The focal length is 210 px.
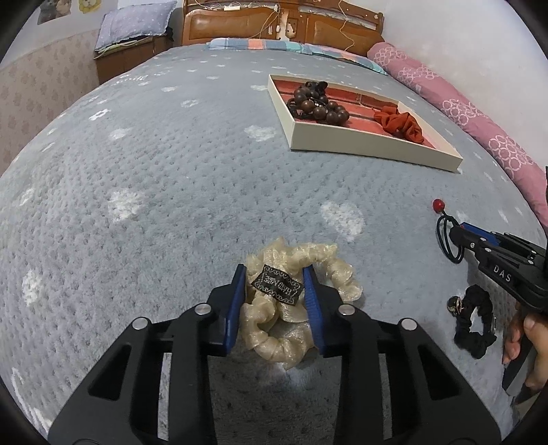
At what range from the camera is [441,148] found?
1.006ft

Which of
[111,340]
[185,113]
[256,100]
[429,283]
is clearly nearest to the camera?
[111,340]

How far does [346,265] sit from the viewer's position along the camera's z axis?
0.114m

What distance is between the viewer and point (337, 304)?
0.269 ft

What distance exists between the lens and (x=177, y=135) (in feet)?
0.735

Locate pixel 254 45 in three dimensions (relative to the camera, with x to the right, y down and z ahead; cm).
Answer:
(-12.5, -110.2, 101.1)

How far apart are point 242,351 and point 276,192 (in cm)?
12.7

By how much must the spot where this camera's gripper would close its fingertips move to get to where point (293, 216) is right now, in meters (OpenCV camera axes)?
(0.015, -0.036, 0.036)

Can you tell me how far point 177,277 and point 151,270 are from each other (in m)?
0.020

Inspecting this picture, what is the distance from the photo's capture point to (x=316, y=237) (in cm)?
15.6

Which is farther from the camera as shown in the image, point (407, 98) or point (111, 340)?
point (407, 98)

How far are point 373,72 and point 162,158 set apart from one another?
151.8 centimetres

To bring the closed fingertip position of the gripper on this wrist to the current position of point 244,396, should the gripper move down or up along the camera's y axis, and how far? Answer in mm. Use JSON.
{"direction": "down", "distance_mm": 58}

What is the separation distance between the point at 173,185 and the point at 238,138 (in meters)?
0.102

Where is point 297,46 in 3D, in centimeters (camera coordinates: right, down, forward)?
(15.8, -113.9, 106.0)

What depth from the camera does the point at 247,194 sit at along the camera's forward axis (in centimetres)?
17.4

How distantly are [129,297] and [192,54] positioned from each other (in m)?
1.199

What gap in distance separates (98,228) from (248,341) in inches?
5.68

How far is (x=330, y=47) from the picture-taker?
123.0cm

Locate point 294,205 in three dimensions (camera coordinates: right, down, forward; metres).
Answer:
(0.017, -0.010, 0.174)

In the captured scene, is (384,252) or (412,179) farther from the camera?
(412,179)

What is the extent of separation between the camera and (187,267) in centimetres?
12.6

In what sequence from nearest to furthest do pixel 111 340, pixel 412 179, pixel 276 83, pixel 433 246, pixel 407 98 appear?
pixel 111 340 → pixel 433 246 → pixel 412 179 → pixel 276 83 → pixel 407 98

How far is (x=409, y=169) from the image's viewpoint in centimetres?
24.4

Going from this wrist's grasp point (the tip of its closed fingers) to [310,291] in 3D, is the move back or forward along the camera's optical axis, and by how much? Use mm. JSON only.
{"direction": "back", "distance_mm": 38}

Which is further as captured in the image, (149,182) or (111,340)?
(149,182)

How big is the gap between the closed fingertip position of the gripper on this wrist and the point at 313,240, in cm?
4.1
